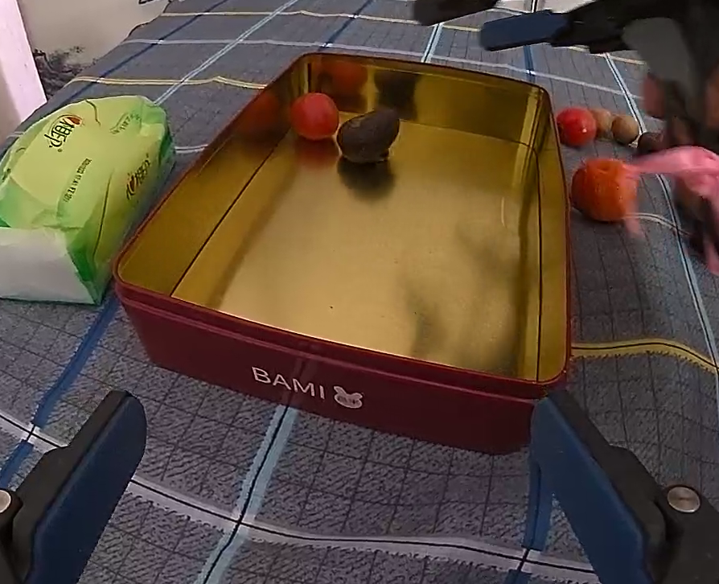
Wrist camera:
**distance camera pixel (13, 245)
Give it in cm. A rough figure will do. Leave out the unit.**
20

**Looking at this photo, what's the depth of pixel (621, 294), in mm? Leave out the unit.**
244

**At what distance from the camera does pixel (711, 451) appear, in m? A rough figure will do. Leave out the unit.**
0.18

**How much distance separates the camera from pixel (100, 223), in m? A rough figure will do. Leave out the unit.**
0.22

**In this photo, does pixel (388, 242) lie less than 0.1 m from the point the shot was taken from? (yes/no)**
no

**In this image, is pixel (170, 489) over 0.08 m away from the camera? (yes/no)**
yes

